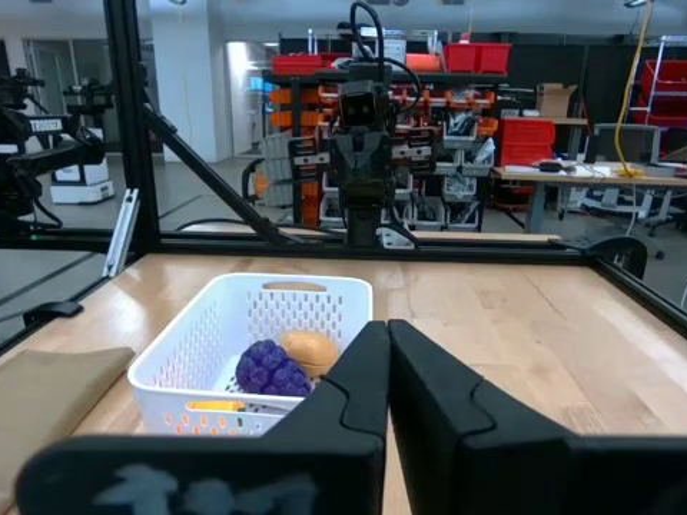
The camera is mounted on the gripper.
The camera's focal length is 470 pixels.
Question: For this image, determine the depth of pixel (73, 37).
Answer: About 418.5 cm from the camera.

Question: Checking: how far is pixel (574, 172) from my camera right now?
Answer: I'd say 215.9 cm.

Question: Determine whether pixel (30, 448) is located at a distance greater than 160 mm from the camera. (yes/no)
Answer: Yes

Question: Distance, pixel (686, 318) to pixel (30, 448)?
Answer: Best guess: 64.1 cm.

